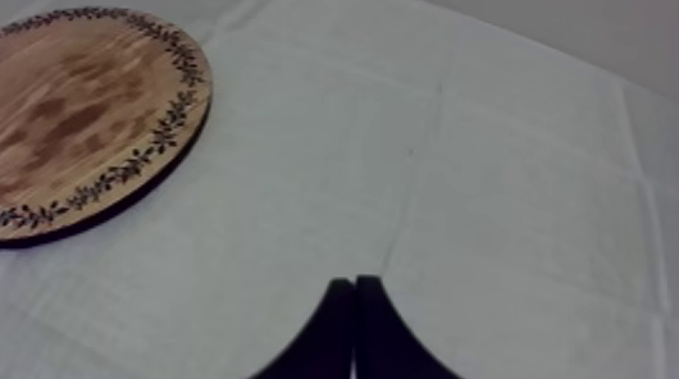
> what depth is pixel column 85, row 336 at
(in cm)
It's about 24.6 centimeters away.
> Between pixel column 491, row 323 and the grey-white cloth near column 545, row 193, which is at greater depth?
Farther: the grey-white cloth near column 545, row 193
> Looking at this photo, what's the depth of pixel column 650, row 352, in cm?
29.8 centimeters from the camera.
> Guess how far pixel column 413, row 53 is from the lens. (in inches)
Looks like 19.9 inches.
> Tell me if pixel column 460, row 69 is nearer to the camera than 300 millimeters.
no
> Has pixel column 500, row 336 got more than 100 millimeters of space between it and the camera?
yes
